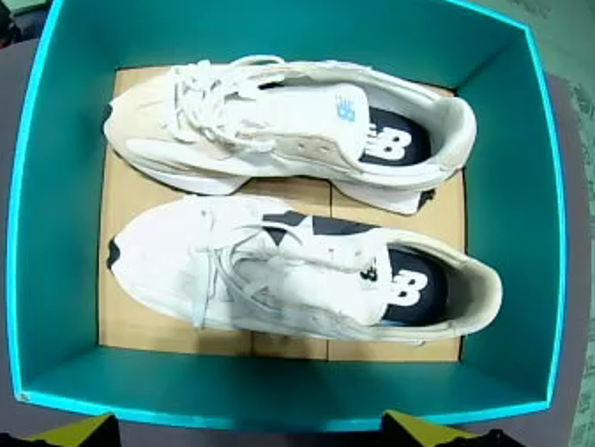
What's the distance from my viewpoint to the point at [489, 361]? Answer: Around 11.3 inches.
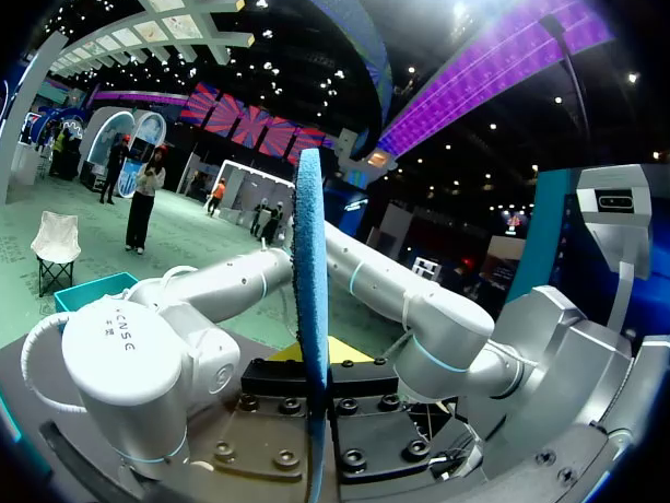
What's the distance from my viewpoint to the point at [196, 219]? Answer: Around 222.2 inches.
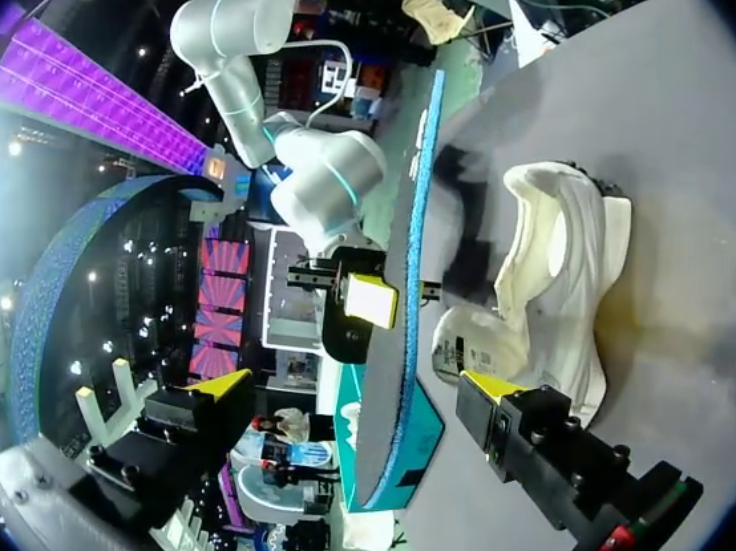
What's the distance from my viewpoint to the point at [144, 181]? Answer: Around 149.0 inches.
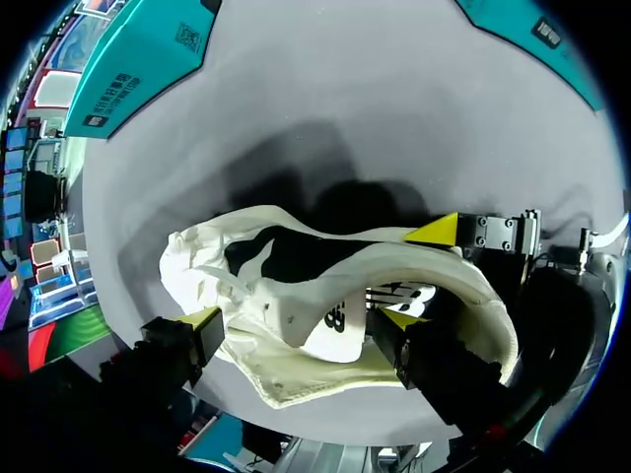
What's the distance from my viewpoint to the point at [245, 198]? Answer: Around 7.6 inches.
